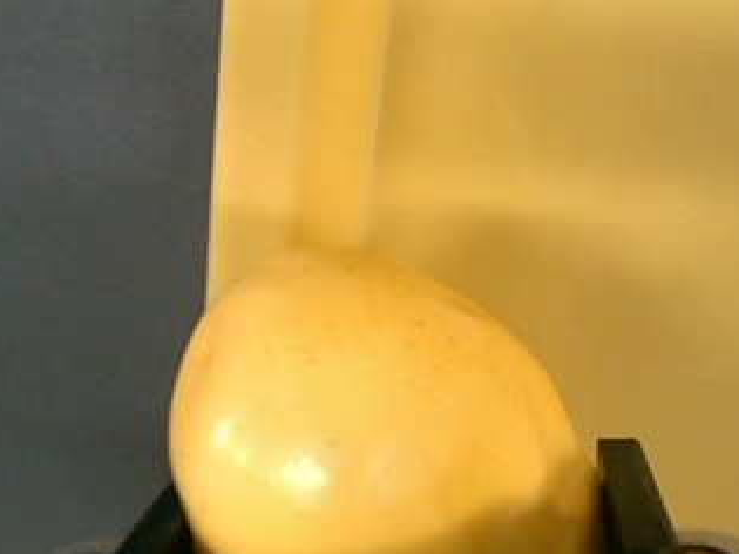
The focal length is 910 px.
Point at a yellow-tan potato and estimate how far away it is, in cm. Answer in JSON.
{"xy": [376, 449], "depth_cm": 11.3}
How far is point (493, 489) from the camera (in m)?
0.118
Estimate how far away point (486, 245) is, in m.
0.189
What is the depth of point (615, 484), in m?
0.141
